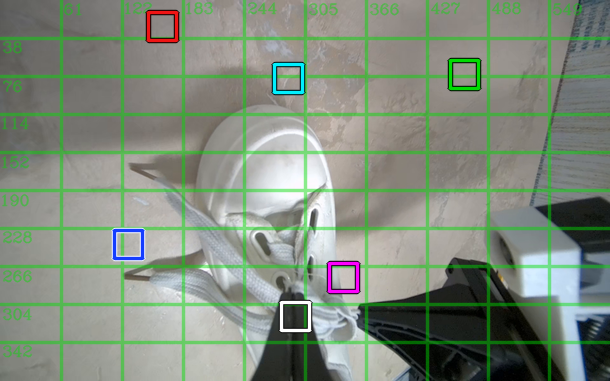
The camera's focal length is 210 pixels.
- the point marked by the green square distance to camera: 10.2 inches
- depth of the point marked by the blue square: 5.7 inches
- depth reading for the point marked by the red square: 5.0 inches
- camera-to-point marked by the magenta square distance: 9.7 inches
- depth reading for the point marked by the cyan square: 6.6 inches
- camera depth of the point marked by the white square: 3.0 inches
